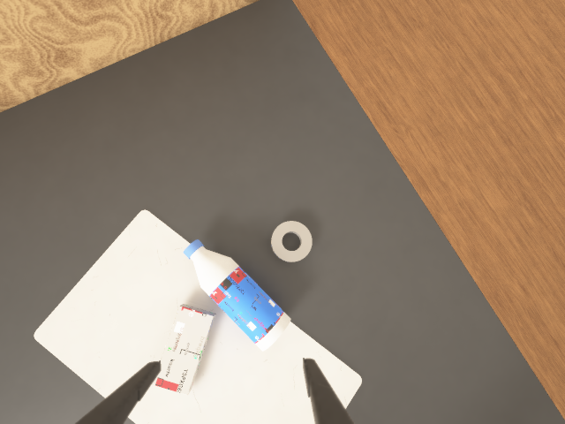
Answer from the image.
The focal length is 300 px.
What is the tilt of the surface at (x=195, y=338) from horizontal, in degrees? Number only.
0

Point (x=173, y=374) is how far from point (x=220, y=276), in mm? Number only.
162

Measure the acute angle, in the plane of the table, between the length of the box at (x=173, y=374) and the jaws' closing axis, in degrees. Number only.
73

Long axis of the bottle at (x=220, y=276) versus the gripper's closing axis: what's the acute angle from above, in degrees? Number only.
45

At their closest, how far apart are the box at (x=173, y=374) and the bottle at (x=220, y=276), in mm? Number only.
18

